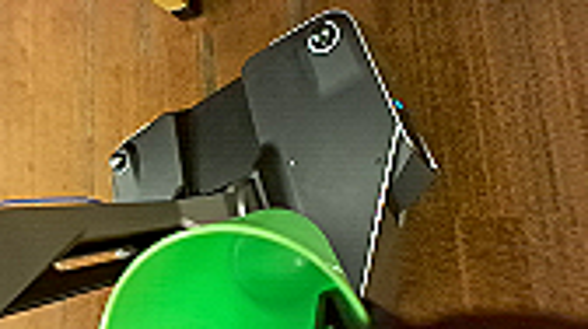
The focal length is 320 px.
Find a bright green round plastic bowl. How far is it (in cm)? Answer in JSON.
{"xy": [236, 281], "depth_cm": 17.4}
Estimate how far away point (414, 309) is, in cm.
68.0
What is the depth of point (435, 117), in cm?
68.3
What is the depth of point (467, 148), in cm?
65.4
